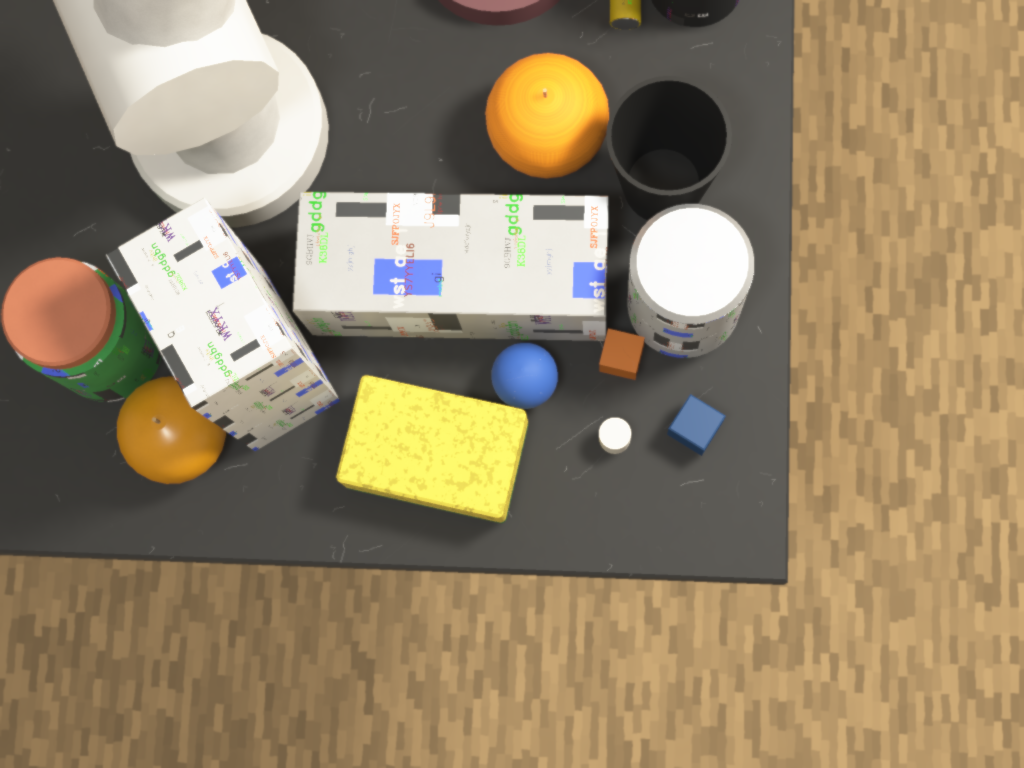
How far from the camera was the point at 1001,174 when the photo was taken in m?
1.942

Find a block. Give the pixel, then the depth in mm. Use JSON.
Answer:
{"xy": [621, 354], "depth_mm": 1057}

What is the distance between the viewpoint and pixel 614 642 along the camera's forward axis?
186.8 cm

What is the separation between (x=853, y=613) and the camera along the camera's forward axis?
1859 mm

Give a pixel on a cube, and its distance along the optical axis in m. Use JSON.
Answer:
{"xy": [696, 425], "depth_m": 1.043}

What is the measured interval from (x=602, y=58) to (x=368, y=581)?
0.925 meters

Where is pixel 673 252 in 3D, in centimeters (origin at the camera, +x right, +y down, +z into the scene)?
(9.6, -7.8, 97.9)

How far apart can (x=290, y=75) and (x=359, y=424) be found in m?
0.242

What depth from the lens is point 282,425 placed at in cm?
106.1

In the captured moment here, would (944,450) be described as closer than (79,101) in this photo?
No

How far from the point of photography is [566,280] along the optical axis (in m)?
1.017

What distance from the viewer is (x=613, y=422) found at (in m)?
1.051

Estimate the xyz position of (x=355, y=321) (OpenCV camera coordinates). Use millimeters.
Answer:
(-100, -40, 1049)

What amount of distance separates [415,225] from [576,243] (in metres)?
0.101

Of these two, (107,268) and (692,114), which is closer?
(692,114)

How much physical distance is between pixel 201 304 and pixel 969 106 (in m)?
1.293

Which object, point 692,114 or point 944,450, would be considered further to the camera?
point 944,450

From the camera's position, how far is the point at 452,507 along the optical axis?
1.031 m

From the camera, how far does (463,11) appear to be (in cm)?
111.8
